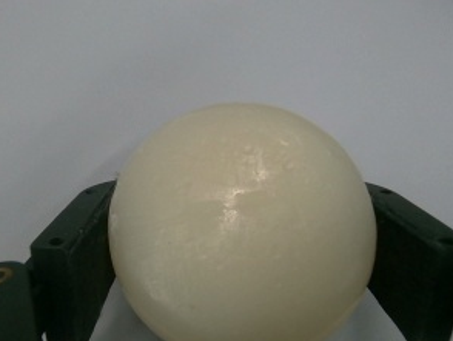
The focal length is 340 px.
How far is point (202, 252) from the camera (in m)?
0.066
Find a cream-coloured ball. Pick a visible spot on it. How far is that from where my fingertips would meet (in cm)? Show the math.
Where the fingertips would meet: pixel (227, 206), depth ≈ 11.4 cm
Cream-coloured ball: pixel (242, 222), depth ≈ 6.7 cm
Ahead = object depth − fingertip depth = 6.7 − 11.4 = -4.7 cm
Right of the fingertips ≈ -0.1 cm
Down from the fingertips ≈ 0.0 cm
Total distance = √(ahead² + right² + down²) = √((-4.7)² + (-0.1)² + 0.0²) = 4.7 cm
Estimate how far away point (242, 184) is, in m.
0.070
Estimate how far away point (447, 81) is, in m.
0.138
